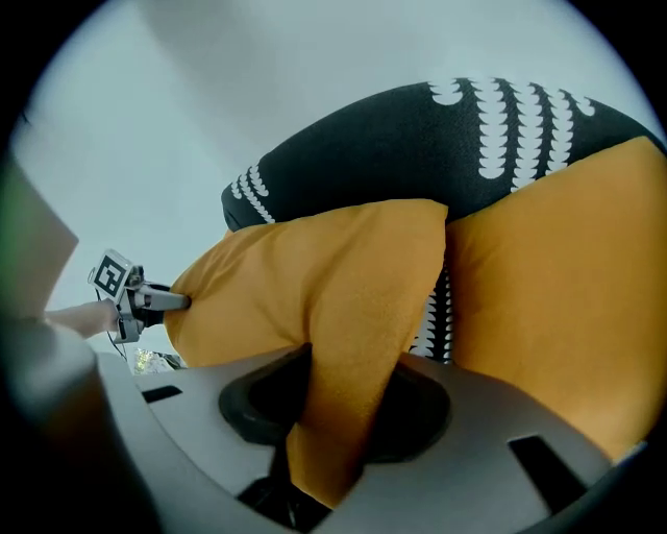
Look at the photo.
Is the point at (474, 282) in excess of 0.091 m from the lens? Yes.
